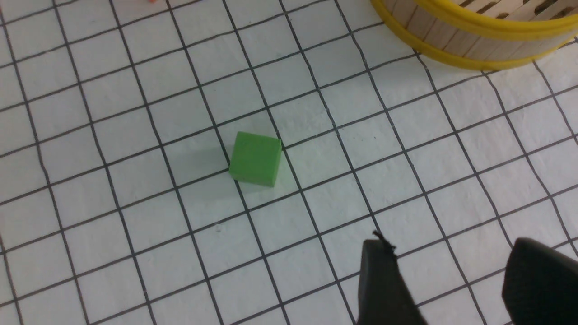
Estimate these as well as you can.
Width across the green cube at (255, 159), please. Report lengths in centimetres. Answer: 3.6 cm
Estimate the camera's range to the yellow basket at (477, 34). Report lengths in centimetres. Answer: 31.1 cm
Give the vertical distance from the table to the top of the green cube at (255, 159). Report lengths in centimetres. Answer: 3.4 cm
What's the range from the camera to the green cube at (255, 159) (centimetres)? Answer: 30.8 cm
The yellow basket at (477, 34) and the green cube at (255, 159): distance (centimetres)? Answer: 19.2 cm
